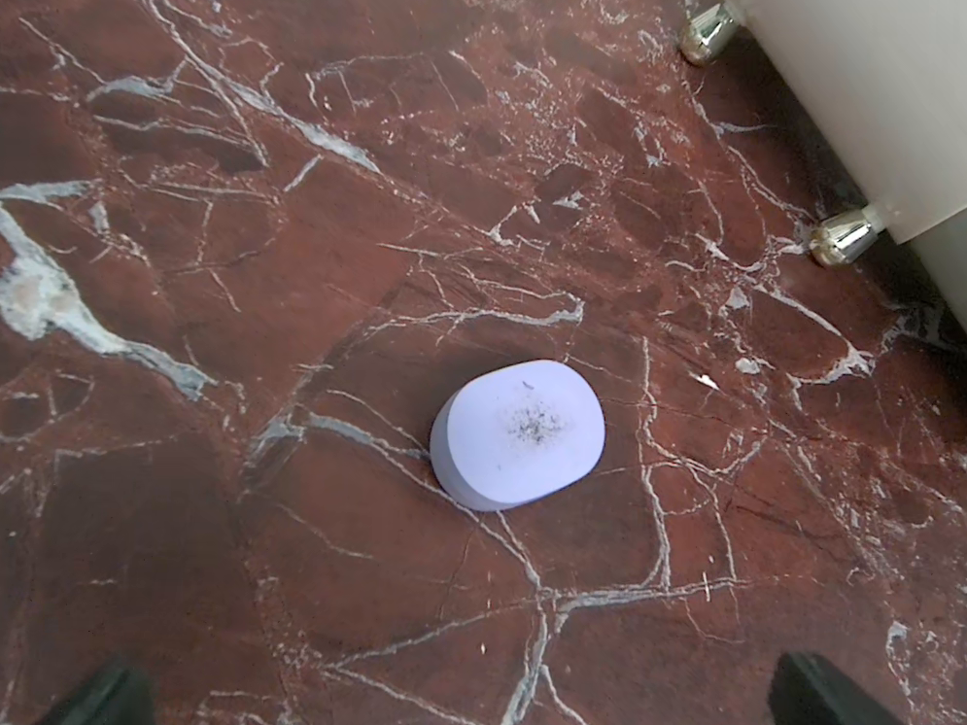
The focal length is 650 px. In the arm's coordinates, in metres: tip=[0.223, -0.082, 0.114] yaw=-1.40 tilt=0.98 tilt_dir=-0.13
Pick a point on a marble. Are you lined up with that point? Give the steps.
Marble: at (116, 99)
Where the gripper would land if lowered vertically: (306, 664)
Error right in the picture ≈ -0.083 m
Error up in the picture ≈ 0.167 m
Picture right, in the arm's axes = (cos(yaw), sin(yaw)) = (cos(-1.40), sin(-1.40)) = (0.170, -0.985)
Picture up, in the arm's axes = (-sin(yaw), cos(yaw)) = (0.985, 0.170)
Move = error right × picture right + error up × picture up = -0.083 × (0.170, -0.985) + 0.167 × (0.985, 0.170) = (0.150, 0.110) m
Goal = tip + move = (0.223, -0.082) + (0.150, 0.110) = (0.373, 0.028) m
Length of the move = √(0.150² + 0.110²) = 0.186 m
Lined up (within 0.02 m)? 0.186 ≥ 0.02, so no
